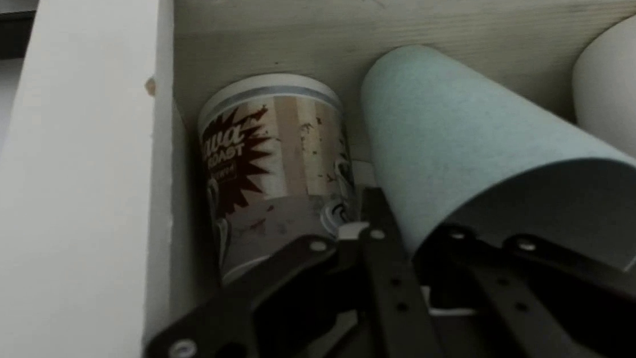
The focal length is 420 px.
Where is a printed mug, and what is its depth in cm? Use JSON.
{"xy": [270, 142], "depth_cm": 20.9}
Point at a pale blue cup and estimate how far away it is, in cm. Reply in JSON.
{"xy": [463, 131], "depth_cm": 13.8}
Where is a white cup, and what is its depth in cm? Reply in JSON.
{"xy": [628, 85], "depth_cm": 21.8}
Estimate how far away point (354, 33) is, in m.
0.215
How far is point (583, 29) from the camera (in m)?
0.243
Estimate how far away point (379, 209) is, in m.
0.147
